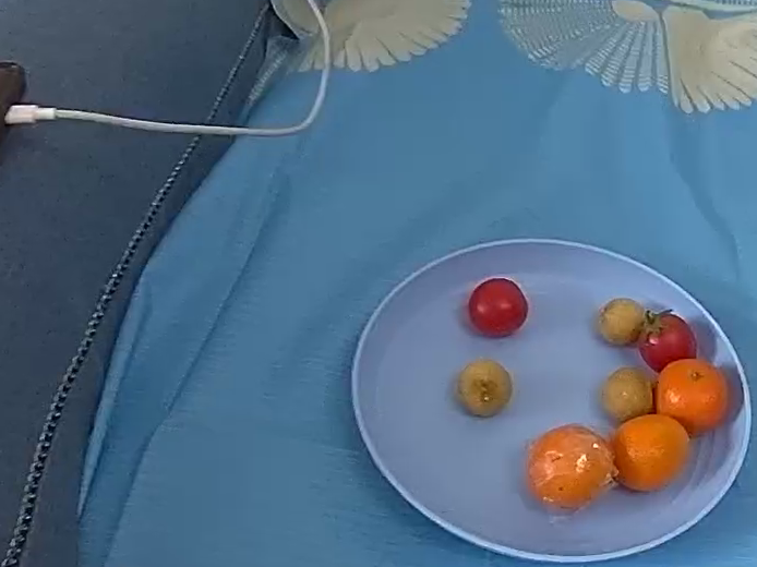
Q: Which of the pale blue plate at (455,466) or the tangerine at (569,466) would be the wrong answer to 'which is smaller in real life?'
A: the pale blue plate
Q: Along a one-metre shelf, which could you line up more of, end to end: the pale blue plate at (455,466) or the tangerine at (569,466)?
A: the tangerine
